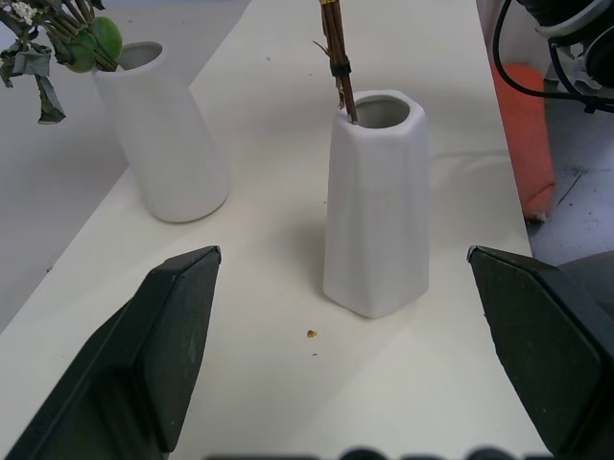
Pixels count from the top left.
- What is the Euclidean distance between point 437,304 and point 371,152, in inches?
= 5.0
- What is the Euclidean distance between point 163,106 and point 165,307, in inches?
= 8.3
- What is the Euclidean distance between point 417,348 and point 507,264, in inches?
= 6.3
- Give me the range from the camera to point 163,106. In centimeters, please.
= 24.4
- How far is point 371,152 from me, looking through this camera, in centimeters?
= 17.2
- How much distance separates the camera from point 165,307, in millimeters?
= 67
